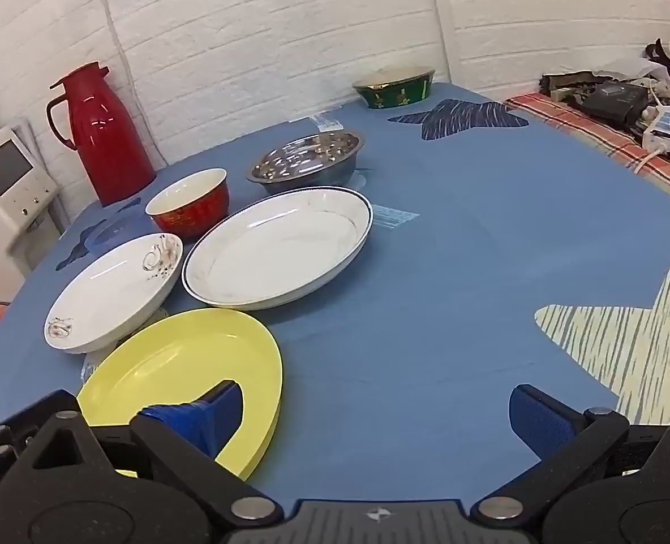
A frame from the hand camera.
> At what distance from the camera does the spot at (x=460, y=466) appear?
around 7.4 inches
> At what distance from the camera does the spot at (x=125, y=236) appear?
around 19.6 inches
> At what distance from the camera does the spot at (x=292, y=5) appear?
around 29.7 inches
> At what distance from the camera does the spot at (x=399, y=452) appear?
around 8.1 inches
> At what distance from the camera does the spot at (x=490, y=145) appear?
around 19.1 inches
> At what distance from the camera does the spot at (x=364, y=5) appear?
around 30.2 inches
